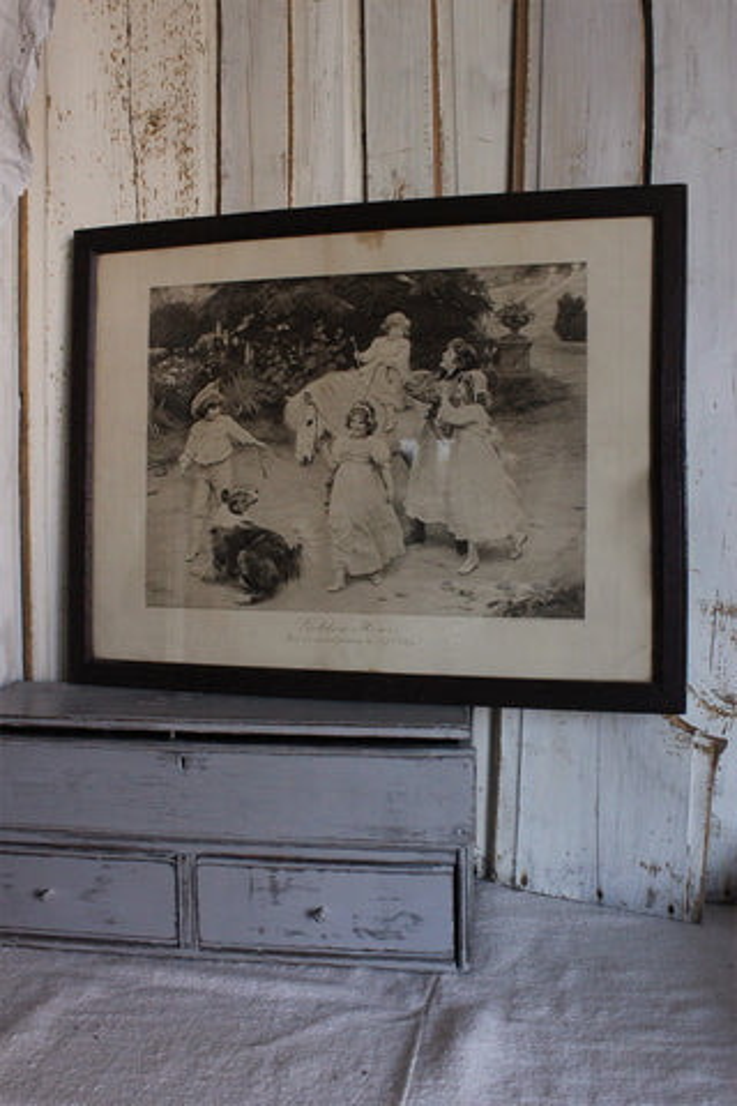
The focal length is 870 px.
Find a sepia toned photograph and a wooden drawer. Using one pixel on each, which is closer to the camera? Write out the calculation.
Sepia toned photograph: pixel (383, 450), depth ≈ 95.2 cm
Wooden drawer: pixel (328, 908), depth ≈ 85.7 cm
Compare the depths: 85.7 < 95.2
Answer: wooden drawer
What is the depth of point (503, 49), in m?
0.954
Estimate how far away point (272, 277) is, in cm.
96.6
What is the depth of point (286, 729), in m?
0.862
